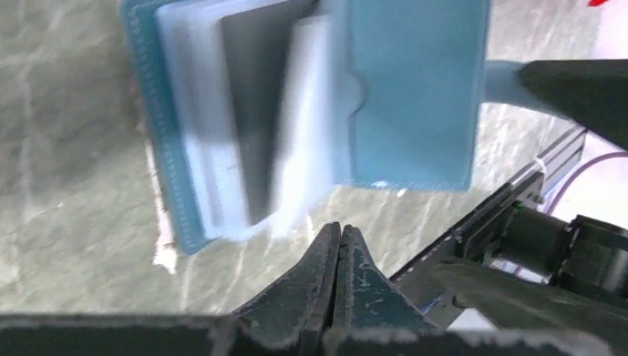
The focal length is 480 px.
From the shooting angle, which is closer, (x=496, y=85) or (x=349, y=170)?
(x=496, y=85)

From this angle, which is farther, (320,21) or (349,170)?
(349,170)

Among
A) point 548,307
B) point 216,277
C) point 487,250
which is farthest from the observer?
point 487,250

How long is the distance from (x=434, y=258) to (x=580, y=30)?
326mm

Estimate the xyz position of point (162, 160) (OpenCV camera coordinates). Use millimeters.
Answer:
(-57, -7, 190)

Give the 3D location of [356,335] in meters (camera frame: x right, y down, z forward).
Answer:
(0.003, 0.011, 0.034)

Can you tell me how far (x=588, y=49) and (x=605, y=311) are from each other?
546 mm

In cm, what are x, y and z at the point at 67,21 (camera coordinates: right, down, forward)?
(-7.4, -4.7, 15.1)

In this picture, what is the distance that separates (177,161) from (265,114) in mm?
39

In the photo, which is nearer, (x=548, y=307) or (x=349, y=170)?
(x=548, y=307)

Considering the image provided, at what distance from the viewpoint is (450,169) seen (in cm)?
21.8

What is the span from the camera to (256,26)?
0.175 m

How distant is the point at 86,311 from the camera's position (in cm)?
18.8

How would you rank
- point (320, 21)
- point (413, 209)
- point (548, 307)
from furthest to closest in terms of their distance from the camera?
point (413, 209) > point (320, 21) > point (548, 307)

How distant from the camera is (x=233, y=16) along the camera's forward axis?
0.166 m

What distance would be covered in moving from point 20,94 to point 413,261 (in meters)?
0.306

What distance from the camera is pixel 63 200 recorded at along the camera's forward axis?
0.168 meters

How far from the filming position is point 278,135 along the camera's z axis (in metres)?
0.202

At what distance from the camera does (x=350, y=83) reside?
0.213 metres

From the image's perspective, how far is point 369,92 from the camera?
21.3cm

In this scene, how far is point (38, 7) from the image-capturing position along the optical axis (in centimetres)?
14.5

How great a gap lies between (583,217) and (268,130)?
380 mm

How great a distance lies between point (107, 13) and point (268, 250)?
0.136 metres
